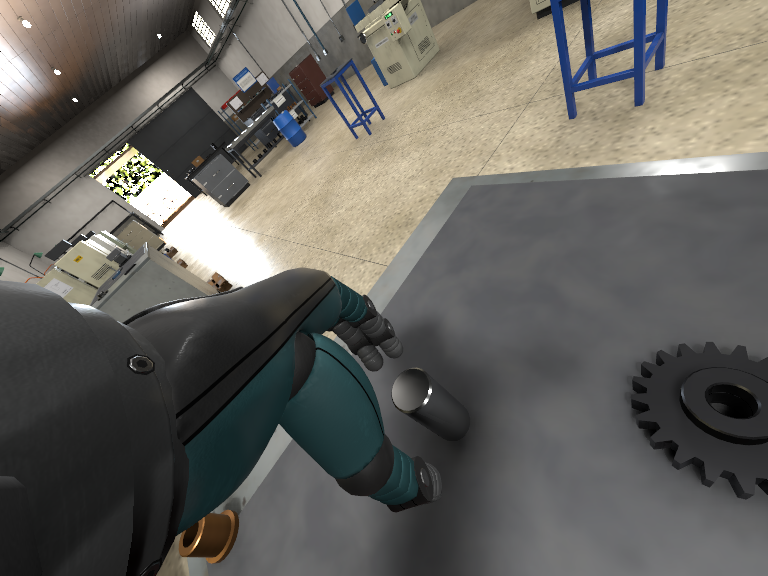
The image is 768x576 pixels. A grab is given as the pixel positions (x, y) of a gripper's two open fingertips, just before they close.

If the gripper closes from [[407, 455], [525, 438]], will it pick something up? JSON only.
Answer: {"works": false, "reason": "slips"}

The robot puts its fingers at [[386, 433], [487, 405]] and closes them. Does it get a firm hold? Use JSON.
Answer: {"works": true}

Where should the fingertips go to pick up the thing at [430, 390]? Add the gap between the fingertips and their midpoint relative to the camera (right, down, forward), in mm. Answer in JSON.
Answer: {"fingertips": [[410, 437], [451, 374]], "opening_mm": 52, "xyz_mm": [34, 83, 207]}

